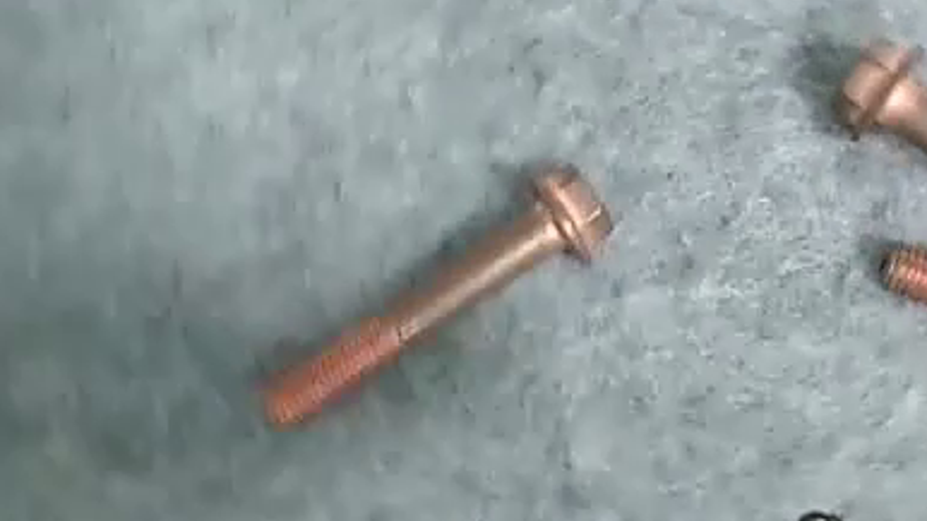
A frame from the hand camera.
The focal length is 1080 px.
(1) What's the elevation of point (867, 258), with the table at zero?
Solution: Roughly 0.0 centimetres.
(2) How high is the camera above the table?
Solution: Roughly 20.6 centimetres.
